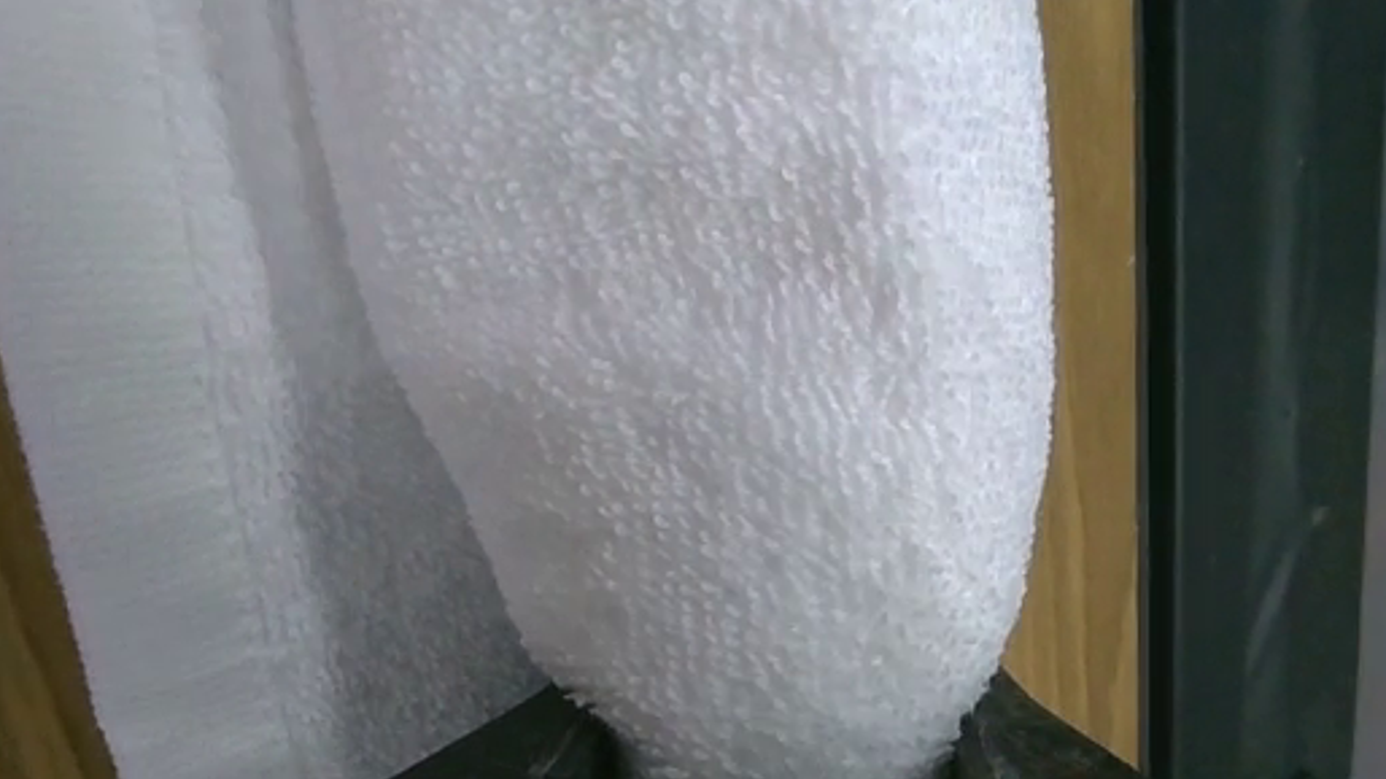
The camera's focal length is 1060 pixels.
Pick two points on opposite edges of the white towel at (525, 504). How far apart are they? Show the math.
Real size ≈ 9.0 cm
Endpoints: (192, 504), (1034, 504)
Size in pixels = 1034 − 192 = 842 px
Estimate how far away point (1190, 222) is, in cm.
25.5
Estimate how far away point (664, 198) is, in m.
0.09
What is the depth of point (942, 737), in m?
0.10
